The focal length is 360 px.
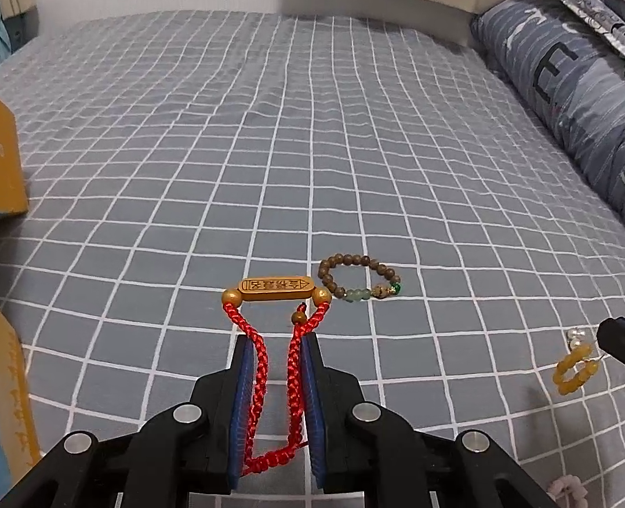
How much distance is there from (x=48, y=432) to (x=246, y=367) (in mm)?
181

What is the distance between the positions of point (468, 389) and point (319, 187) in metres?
0.253

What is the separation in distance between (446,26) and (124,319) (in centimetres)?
115.2

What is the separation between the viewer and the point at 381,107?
1.930ft

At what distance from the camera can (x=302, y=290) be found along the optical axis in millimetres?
134

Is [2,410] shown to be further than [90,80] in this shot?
No

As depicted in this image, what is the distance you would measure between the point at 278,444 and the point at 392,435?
14.4cm

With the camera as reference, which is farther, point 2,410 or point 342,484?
point 2,410

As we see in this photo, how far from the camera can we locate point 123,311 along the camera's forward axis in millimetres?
234

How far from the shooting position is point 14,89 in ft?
1.768

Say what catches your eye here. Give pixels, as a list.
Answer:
- red cord bracelet (272,328)

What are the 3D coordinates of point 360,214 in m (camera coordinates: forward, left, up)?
(0.358, -0.049, 0.040)

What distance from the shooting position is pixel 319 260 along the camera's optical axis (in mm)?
302

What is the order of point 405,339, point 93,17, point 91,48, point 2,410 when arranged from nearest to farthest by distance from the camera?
point 2,410
point 405,339
point 91,48
point 93,17

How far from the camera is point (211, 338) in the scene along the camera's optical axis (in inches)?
9.12

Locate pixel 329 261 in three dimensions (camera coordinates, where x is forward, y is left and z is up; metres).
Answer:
(0.296, -0.014, -0.006)

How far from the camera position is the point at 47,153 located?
15.04 inches

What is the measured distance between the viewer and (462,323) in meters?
0.271
